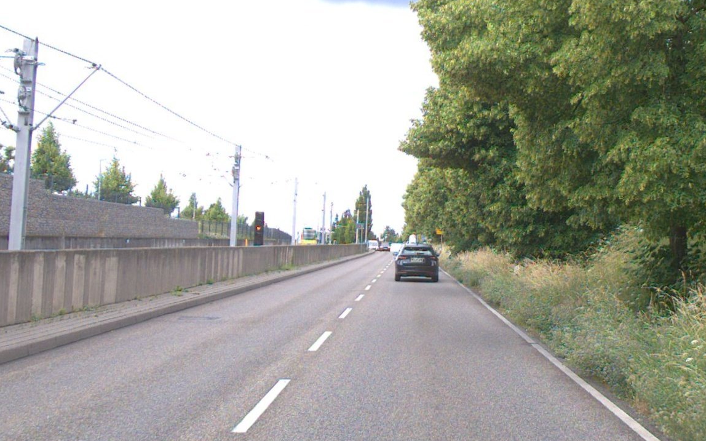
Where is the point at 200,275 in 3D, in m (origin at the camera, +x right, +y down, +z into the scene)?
(-4.19, 1.46, 27.89)

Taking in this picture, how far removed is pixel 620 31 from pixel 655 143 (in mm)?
1548

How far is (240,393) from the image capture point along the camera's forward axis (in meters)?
10.2

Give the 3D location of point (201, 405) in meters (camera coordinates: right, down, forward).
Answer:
(-1.42, 1.65, 9.43)

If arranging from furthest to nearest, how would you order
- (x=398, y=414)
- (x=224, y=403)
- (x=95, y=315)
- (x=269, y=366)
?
(x=95, y=315) > (x=269, y=366) > (x=224, y=403) > (x=398, y=414)

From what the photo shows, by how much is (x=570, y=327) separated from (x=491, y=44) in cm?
441

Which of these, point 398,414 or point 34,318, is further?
point 34,318

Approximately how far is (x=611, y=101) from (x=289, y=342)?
5.88 metres

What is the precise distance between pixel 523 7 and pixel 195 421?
10.0 m

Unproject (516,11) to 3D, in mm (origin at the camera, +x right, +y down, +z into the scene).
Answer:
(2691, -3287, 16259)

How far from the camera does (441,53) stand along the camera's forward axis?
1653 centimetres

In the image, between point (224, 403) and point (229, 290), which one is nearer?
point (224, 403)

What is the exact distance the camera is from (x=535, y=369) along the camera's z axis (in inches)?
482

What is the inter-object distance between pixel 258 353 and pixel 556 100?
7.23 meters

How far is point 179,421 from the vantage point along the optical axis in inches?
338

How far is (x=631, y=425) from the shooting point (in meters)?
8.59

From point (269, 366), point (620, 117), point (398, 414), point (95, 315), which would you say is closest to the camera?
point (398, 414)

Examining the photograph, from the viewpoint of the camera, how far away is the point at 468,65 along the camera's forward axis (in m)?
15.7

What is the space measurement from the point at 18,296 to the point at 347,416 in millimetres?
7723

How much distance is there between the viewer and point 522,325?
62.9ft

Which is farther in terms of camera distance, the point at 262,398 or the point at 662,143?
the point at 662,143

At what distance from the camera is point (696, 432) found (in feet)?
25.1

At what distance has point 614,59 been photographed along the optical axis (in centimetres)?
1422
